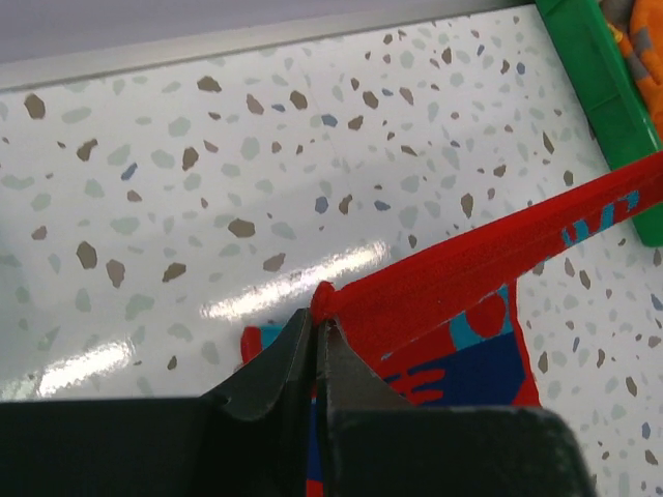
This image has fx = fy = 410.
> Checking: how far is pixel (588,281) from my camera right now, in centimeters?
42.6 cm.
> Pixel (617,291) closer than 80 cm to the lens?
Yes.
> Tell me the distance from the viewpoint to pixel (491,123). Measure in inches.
16.8 in.
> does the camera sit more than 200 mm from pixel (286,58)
Yes.
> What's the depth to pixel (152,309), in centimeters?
29.7 cm.
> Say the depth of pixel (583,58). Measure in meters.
0.447 m.
